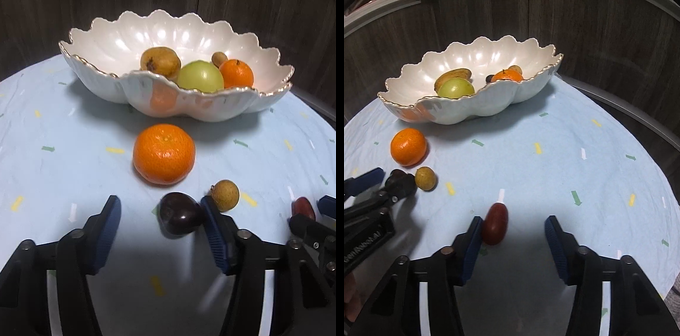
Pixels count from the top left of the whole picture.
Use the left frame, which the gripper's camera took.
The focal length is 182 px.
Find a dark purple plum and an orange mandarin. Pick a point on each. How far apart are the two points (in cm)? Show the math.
Dark purple plum: pixel (180, 213), depth ≈ 10.1 cm
Orange mandarin: pixel (163, 154), depth ≈ 11.6 cm
Offset in the image plane ≈ 3.6 cm
Depth offset = 11.6 − 10.1 = 1.5 cm
Straight-line distance = √(offset in the image plane² + depth offset²) = √(3.6² + 1.5²) = 3.9 cm
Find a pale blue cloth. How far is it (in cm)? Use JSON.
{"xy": [15, 159], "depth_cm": 13.5}
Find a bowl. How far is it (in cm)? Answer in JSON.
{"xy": [115, 41], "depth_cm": 24.2}
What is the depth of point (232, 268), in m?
0.061
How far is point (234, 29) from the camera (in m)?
0.338
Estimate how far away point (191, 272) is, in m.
0.098
